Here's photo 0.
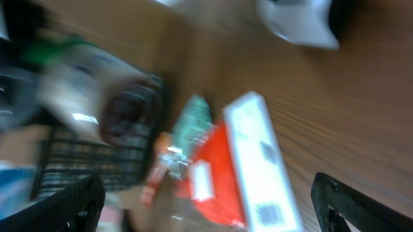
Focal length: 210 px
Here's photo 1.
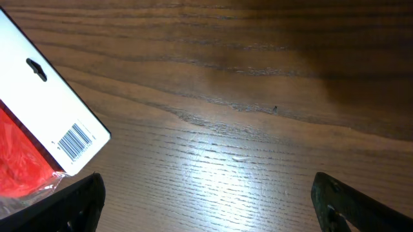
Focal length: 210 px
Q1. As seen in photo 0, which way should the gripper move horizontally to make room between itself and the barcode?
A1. left

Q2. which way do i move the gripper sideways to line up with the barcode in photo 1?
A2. left

